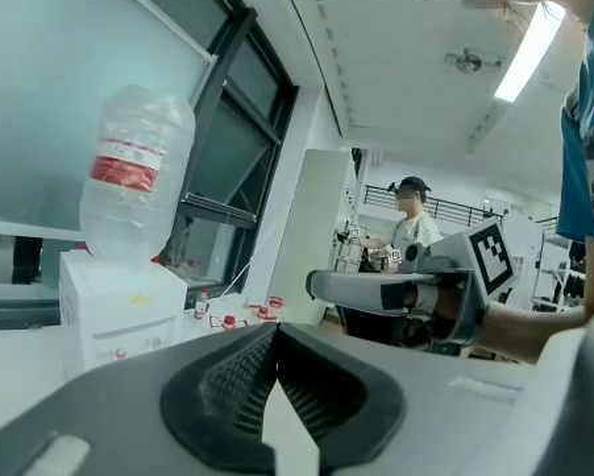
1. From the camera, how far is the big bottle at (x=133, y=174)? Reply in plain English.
Looking through the camera, the big bottle at (x=133, y=174) is about 0.34 meters away.
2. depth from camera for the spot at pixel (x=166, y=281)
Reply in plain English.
From where the picture was taken, the spot at pixel (x=166, y=281) is about 0.46 meters away.
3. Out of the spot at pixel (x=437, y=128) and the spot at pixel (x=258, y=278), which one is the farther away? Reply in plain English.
Comparing the spot at pixel (x=258, y=278) and the spot at pixel (x=437, y=128), the more distant object is the spot at pixel (x=437, y=128).
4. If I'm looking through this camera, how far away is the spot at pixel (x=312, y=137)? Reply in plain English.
The camera's distance to the spot at pixel (x=312, y=137) comes out to 1.81 meters.
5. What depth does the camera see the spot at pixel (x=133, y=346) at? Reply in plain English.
The camera is separated from the spot at pixel (x=133, y=346) by 0.37 meters.
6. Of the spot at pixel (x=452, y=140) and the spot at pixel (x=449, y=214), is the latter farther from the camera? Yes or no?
yes
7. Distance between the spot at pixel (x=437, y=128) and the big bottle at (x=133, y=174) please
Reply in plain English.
The straight-line distance between the spot at pixel (x=437, y=128) and the big bottle at (x=133, y=174) is 3.19 meters.
